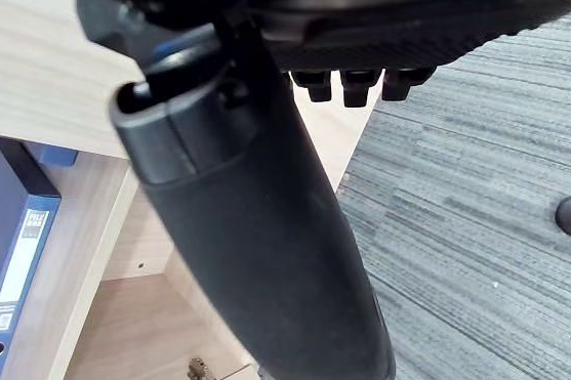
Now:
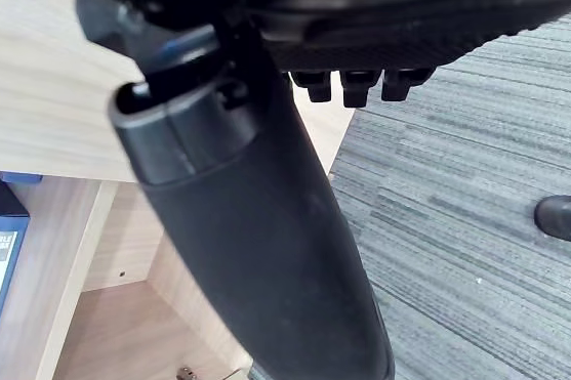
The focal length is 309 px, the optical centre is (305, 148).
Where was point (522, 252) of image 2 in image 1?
[540, 256]
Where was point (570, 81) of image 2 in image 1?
out of view
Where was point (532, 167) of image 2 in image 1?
[552, 170]
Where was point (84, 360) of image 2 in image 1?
[102, 344]
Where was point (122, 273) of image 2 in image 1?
[141, 265]
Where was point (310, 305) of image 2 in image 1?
on the gripper
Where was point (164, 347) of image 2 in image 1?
[178, 338]
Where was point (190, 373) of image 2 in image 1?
[202, 364]
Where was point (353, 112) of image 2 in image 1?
[369, 113]
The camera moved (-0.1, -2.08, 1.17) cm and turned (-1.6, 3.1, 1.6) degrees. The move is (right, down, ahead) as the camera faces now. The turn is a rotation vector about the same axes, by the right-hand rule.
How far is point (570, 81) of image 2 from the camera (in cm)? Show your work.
Match in image 1: out of view, so can't triangulate
Estimated depth ≈ 51.0 cm
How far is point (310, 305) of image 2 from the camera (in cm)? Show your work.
Match in image 1: it moves with the camera, so can't triangulate
Estimated depth ≈ 6.1 cm
